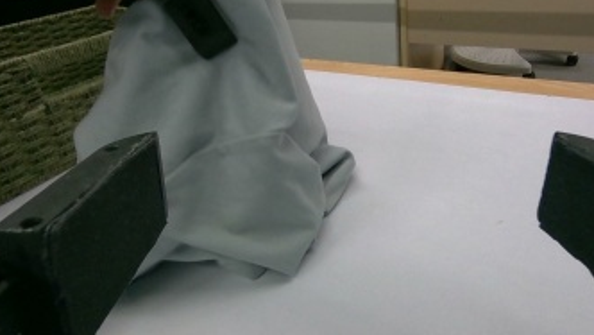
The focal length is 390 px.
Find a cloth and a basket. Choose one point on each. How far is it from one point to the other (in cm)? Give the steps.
Cloth: pixel (256, 174), depth ≈ 23.6 cm
Basket: pixel (20, 70), depth ≈ 35.9 cm
Offset across the image ≈ 25.1 cm
Depth offset = 35.9 - 23.6 = 12.3 cm
Straight-line distance = √(offset across the image² + depth offset²) = √(25.1² + 12.3²) = 28.0 cm
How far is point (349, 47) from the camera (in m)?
1.744
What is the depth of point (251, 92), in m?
0.240
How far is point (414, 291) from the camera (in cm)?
22.5
